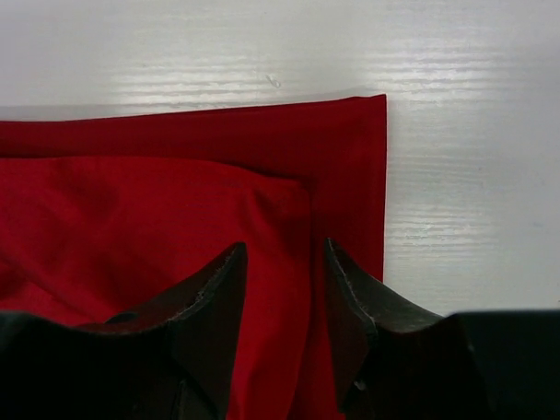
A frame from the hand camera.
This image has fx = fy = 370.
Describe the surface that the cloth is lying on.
It is a pale, greyish-white surface with faint streaks like wood grain.
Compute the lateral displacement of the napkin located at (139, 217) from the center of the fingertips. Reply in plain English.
About 7.3 cm to the left, I think.
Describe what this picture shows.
A red cloth, partly folded over itself, lies on a pale surface with the dark fingers of a gripper reaching in from the bottom of the view.
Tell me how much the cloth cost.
I can't tell the cloth's price from the photo.
